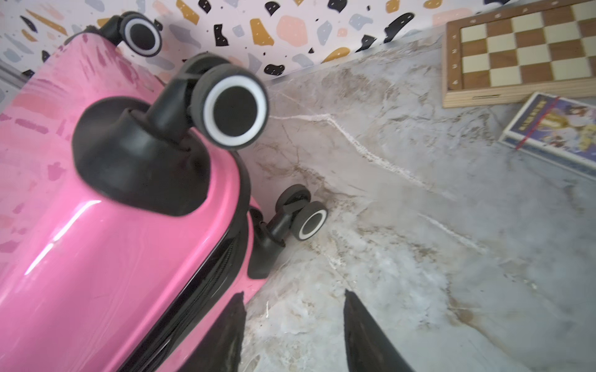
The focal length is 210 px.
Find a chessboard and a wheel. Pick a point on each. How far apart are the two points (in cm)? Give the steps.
Chessboard: pixel (520, 50), depth ~ 24.4 cm
Wheel: pixel (311, 217), depth ~ 25.4 cm
Difference across the image ~ 30.6 cm
Depth difference = 25.4 - 24.4 = 1.0 cm
Distance = sqrt(difference across the image**2 + depth difference**2) = sqrt(30.6**2 + 1.0**2) = 30.6 cm
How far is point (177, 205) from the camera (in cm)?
15.0
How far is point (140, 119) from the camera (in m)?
0.135
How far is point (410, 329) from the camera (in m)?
0.212
